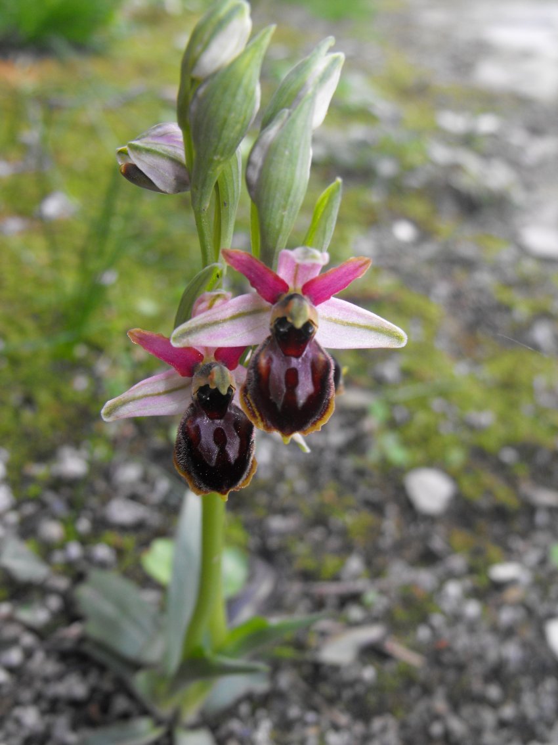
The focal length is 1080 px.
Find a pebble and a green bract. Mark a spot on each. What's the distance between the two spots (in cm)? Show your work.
Pebble: at (429, 490), depth ≈ 22.7 cm
Green bract: at (224, 115), depth ≈ 13.2 cm
Offset in the image plane ≈ 6.8 cm
Depth offset = 22.7 − 13.2 = 9.5 cm
Distance = √(offset in the image plane² + depth offset²) = √(6.8² + 9.5²) = 11.7 cm
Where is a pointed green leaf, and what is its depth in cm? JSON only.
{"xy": [182, 579], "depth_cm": 17.7}
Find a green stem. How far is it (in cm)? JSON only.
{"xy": [209, 579], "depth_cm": 15.9}
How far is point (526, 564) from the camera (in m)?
0.22
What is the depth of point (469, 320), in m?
0.28
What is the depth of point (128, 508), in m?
0.21
